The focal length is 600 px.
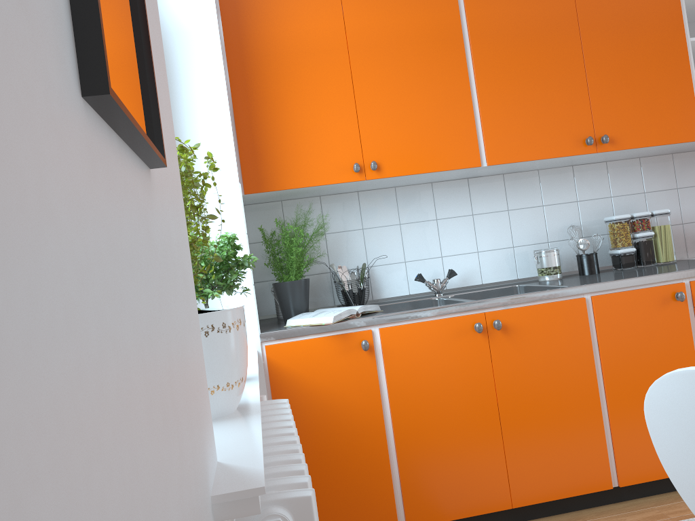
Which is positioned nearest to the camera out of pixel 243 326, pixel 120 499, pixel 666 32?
pixel 120 499

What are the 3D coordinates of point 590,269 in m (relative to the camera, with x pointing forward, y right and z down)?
(2.84, 1.23, 0.07)

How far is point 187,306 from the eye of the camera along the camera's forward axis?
77cm

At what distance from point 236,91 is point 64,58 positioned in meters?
2.26

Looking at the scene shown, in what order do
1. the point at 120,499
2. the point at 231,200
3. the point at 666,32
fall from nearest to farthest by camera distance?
the point at 120,499 < the point at 231,200 < the point at 666,32

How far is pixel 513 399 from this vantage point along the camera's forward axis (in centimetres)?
228

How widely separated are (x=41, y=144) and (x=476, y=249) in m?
2.84

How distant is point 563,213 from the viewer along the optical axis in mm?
3051

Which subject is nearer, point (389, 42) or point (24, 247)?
point (24, 247)

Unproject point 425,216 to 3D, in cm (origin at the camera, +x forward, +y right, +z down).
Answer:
(296, 47, -19)

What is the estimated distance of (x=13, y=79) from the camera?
0.25 metres

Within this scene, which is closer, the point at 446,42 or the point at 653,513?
the point at 653,513

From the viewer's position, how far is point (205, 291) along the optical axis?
148cm

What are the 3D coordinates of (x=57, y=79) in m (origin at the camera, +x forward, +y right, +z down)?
(0.32, -0.14, -0.09)

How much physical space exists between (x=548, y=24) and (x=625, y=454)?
6.06ft

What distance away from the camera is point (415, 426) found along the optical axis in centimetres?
223

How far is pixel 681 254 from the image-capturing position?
3.13 metres

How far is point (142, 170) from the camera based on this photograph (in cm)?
56

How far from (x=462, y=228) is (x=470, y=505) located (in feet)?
4.26

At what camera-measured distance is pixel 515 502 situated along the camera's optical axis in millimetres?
2270

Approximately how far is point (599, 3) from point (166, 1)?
75.2 inches

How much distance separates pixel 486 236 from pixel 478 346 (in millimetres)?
874

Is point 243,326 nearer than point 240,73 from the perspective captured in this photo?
Yes
